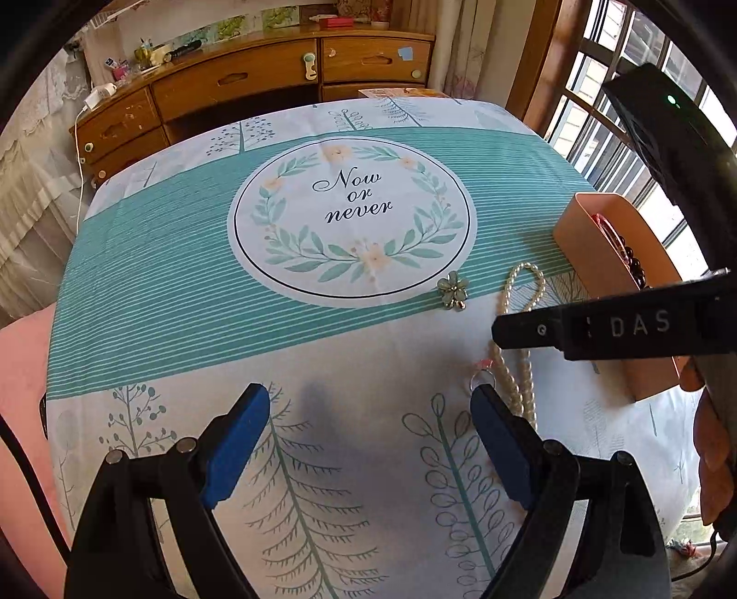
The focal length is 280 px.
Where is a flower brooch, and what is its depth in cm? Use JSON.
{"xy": [454, 288], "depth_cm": 16.5}
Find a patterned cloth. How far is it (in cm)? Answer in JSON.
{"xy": [184, 323], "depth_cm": 16.0}
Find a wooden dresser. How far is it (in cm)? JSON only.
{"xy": [258, 83], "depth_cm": 56.0}
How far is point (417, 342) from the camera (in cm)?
16.1
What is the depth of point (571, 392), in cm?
14.8
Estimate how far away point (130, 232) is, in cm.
19.7
